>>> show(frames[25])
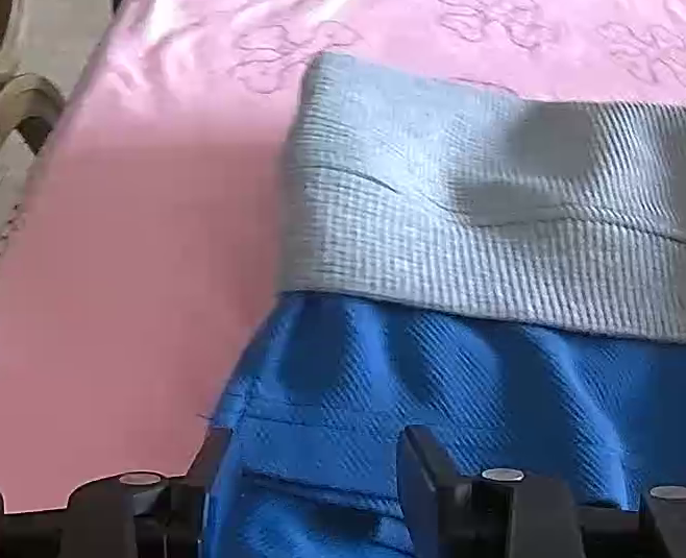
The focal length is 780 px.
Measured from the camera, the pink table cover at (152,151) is 0.306 m away.
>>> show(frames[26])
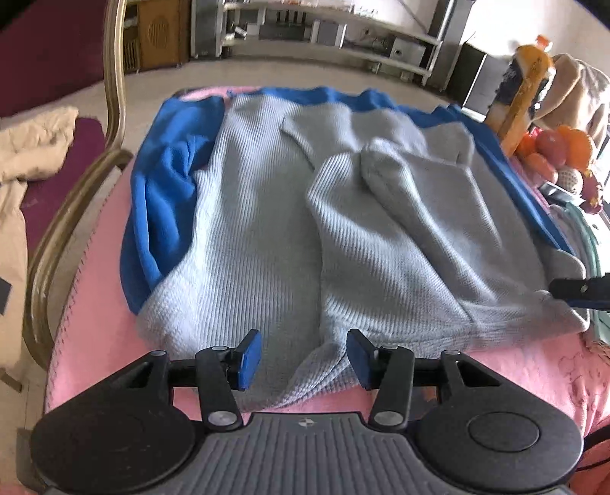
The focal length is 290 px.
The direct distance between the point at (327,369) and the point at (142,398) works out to 0.104 m.
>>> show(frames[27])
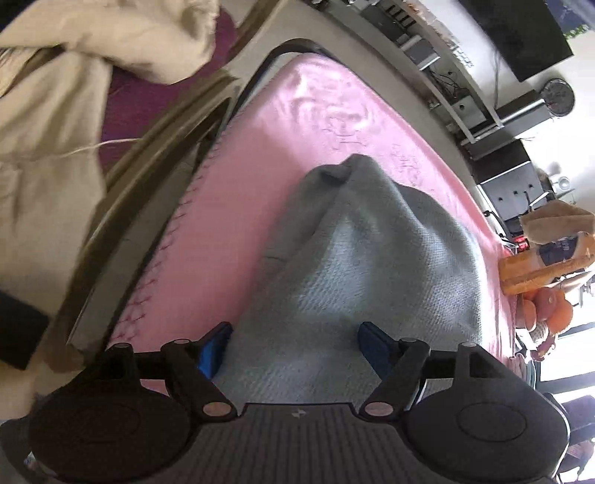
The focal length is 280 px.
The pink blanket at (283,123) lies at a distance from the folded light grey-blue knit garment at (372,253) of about 0.150 m.
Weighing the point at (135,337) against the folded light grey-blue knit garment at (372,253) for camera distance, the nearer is the point at (135,337).
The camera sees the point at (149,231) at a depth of 0.144 m.
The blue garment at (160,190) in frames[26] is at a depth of 0.205 m.
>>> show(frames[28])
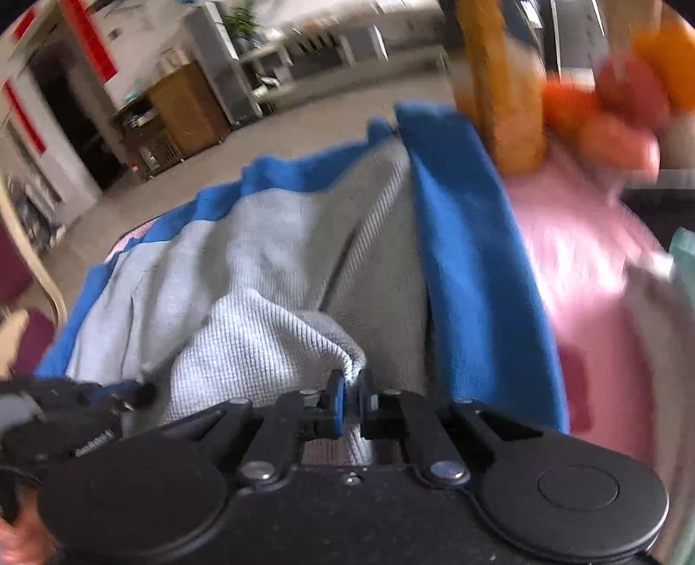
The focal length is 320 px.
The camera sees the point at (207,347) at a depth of 0.161 m.
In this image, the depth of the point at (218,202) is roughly 0.347 m.
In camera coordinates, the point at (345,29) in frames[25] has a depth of 0.377 m.
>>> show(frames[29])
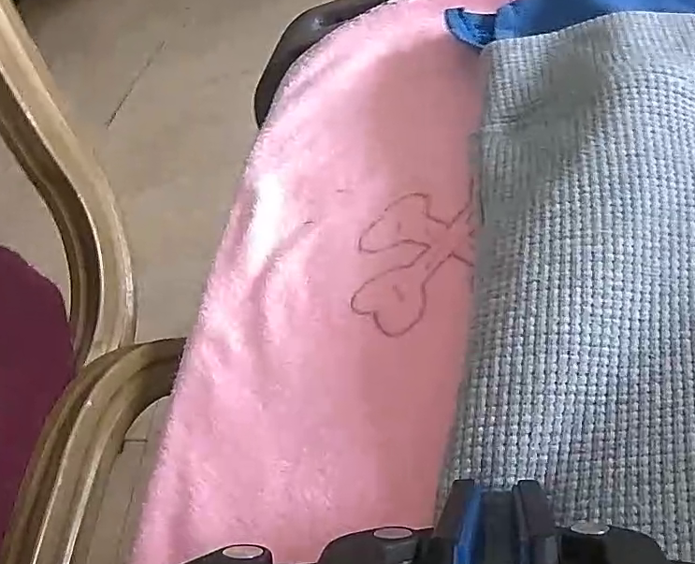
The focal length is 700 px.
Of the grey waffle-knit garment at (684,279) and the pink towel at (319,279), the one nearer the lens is the grey waffle-knit garment.
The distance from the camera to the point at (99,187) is 0.290 m.
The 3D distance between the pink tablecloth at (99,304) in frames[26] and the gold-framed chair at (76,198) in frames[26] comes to 0.139 m.
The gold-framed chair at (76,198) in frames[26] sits 0.215 m from the camera.
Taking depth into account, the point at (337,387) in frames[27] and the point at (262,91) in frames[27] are 0.263 m apart.
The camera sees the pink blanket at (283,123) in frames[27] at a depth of 0.228 m.
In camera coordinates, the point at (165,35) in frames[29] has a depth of 1.604 m.
